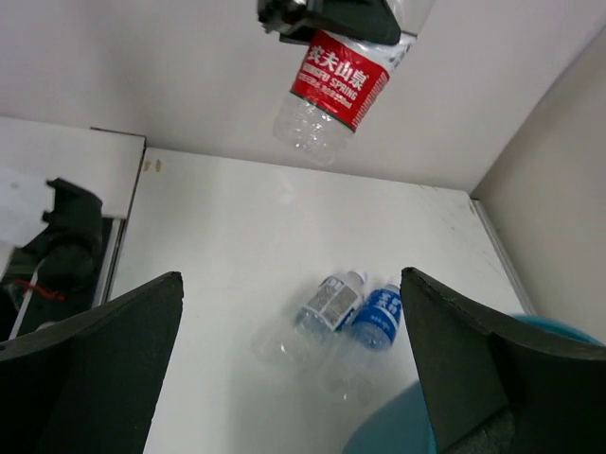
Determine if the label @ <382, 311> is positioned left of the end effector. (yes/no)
no
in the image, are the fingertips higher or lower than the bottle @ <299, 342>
higher
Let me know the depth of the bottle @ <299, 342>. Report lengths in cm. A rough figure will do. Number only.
53
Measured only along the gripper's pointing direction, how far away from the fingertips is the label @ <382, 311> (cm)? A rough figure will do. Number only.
17
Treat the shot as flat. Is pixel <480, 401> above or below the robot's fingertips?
below
